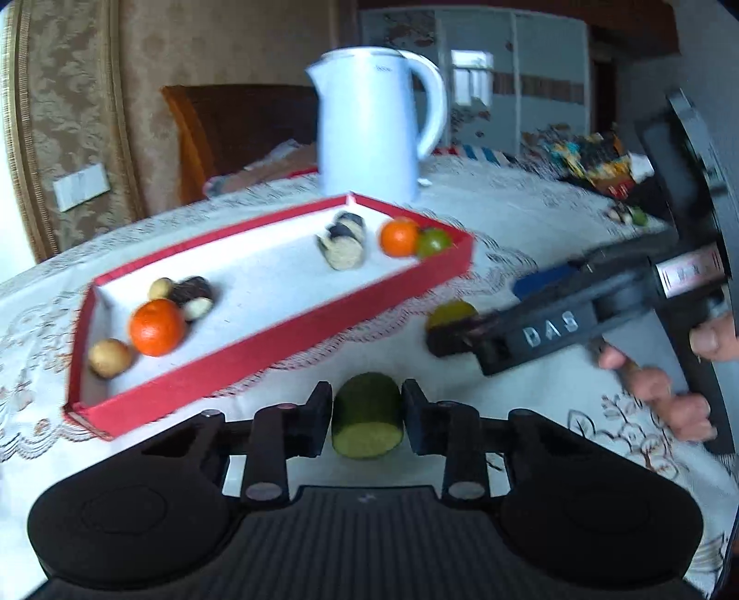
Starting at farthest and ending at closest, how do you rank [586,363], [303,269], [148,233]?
1. [148,233]
2. [303,269]
3. [586,363]

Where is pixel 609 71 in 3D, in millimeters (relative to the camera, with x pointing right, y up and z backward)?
(2522, 2433, -2249)

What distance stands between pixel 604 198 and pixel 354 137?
49.7 centimetres

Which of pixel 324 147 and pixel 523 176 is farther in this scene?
pixel 523 176

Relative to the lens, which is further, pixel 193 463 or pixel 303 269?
pixel 303 269

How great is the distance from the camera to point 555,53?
234.7 cm

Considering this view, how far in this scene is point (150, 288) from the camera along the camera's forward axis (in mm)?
259

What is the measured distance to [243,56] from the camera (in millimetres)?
1294

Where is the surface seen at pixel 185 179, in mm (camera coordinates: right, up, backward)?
(-661, 468, -1085)

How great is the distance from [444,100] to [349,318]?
431mm

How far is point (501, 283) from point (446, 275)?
0.05m

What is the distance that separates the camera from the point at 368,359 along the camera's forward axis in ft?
0.70

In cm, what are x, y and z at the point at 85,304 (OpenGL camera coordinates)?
(-24.4, 0.3, -22.9)

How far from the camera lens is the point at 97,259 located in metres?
0.40

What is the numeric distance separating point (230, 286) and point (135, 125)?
104.8cm

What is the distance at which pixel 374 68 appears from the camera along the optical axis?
1.243ft

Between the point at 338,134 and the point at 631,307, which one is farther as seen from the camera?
the point at 338,134

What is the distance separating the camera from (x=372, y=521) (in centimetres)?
5.2

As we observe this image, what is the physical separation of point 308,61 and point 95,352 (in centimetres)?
243.0

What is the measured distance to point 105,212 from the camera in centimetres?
78.7

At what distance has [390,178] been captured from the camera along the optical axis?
0.46 m

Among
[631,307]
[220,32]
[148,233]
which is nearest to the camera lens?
[631,307]

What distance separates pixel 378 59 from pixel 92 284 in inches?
16.99
